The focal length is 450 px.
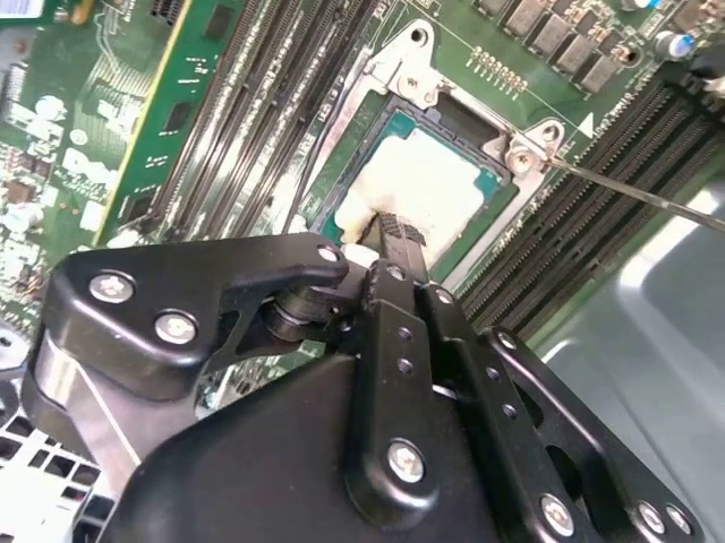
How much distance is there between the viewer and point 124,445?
59 millimetres

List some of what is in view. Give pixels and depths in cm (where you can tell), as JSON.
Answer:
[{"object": "thin metal lever rod", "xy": [634, 194]}, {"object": "cpu", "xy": [436, 182], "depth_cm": 15.6}]

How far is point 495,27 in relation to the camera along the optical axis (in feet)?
0.453

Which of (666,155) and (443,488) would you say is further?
(666,155)

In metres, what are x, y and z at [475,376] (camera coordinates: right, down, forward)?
(0.023, 0.022, 0.091)

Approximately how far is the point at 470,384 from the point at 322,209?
9.5 cm

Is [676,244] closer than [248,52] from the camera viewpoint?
No

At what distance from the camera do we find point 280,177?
0.527 ft

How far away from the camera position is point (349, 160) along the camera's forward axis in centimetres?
15.8

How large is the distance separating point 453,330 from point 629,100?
0.105m

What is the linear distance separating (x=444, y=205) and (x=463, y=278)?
38 mm

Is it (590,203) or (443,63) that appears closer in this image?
(443,63)

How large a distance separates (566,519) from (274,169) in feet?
0.436

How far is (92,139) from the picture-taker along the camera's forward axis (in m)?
0.155

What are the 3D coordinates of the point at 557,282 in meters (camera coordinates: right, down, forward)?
(0.081, 0.005, 0.183)

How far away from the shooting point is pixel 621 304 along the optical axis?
0.176m

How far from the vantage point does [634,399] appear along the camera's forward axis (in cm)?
15.3

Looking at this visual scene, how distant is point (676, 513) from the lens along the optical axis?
0.278ft
